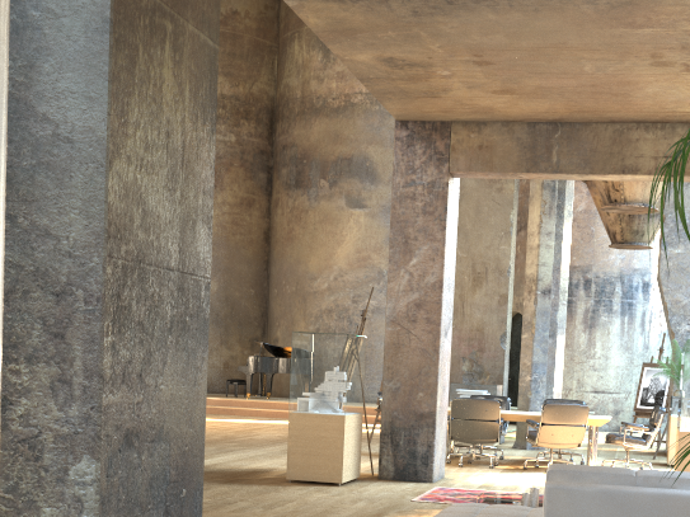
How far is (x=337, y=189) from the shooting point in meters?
26.5

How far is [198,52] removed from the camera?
18.0 ft

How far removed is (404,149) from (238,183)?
16.1m

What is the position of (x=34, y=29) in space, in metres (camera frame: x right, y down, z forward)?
(-1.22, -0.88, 4.74)

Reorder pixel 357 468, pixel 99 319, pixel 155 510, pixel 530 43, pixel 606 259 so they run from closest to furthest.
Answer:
pixel 99 319
pixel 155 510
pixel 530 43
pixel 357 468
pixel 606 259

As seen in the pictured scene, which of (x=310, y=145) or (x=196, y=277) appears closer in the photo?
(x=196, y=277)

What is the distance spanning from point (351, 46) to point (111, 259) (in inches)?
213

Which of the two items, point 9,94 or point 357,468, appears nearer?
point 9,94

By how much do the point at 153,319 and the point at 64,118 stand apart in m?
0.91

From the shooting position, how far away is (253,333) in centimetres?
2814

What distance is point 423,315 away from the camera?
12033mm

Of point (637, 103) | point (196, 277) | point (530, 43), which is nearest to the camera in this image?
point (196, 277)

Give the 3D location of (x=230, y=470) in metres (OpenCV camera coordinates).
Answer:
(-1.27, 2.33, 12.25)

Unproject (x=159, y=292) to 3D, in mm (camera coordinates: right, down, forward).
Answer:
(-819, 158, 5061)

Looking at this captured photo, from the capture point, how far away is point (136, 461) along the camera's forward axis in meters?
4.82

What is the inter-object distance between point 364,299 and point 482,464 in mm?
11821

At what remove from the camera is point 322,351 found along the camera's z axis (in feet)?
142

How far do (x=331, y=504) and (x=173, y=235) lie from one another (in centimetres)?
501

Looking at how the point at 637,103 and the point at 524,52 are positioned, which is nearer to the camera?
the point at 524,52

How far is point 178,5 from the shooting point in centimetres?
528

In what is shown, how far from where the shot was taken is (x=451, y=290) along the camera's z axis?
12.5 m

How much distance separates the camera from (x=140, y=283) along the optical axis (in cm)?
488

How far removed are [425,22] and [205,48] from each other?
360cm
